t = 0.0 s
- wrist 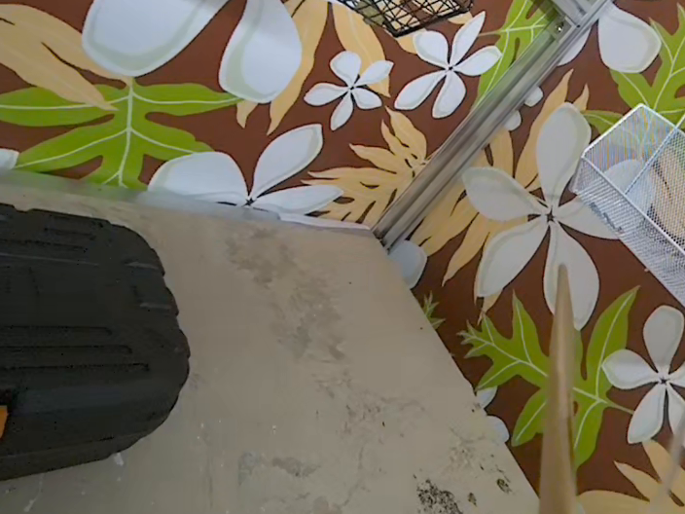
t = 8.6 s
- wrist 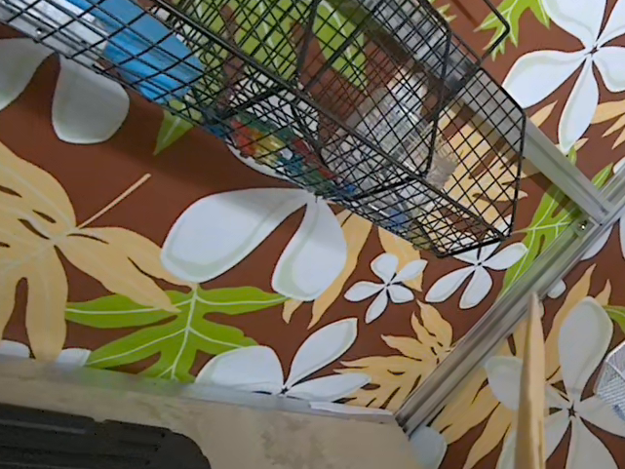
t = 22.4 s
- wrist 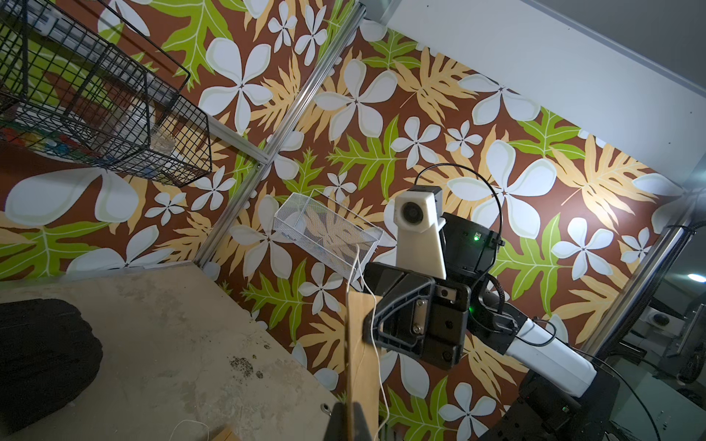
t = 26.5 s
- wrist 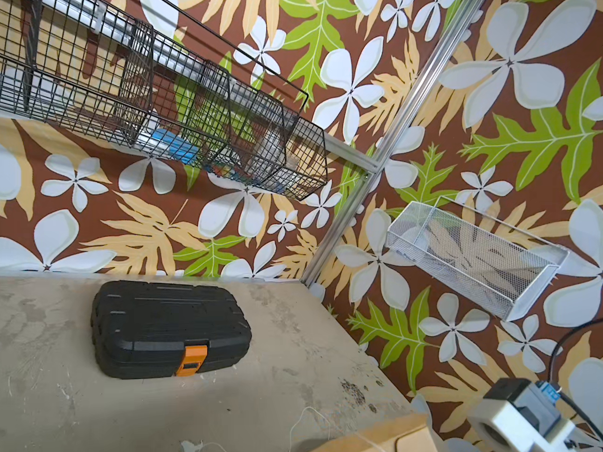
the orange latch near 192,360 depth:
42.2 cm
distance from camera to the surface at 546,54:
70.9 cm
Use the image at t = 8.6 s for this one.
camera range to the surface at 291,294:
67.9 cm
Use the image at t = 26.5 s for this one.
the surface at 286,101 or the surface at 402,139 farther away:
the surface at 402,139
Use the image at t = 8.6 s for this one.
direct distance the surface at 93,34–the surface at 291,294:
39.5 cm
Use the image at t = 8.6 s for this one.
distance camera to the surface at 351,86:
51.3 cm
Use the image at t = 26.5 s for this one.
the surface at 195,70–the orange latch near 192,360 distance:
39.6 cm
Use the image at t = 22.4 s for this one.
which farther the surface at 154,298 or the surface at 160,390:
the surface at 154,298
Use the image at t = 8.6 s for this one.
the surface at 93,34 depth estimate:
31.5 cm
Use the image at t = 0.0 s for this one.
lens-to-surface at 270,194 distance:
75.4 cm
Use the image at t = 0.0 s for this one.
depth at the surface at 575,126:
74.2 cm
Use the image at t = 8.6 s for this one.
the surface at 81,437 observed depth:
45.8 cm
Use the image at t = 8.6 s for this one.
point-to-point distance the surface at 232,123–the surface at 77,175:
20.1 cm
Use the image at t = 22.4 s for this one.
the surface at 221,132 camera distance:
56.5 cm
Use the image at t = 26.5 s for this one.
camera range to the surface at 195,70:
45.1 cm
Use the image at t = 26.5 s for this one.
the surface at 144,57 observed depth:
40.3 cm
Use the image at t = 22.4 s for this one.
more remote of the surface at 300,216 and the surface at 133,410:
the surface at 300,216
